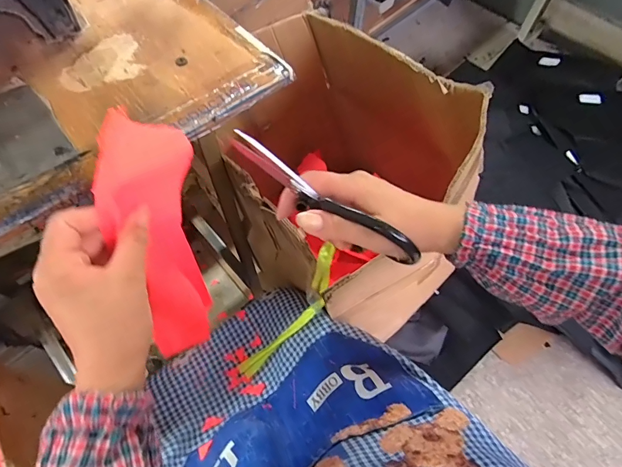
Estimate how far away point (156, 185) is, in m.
0.317
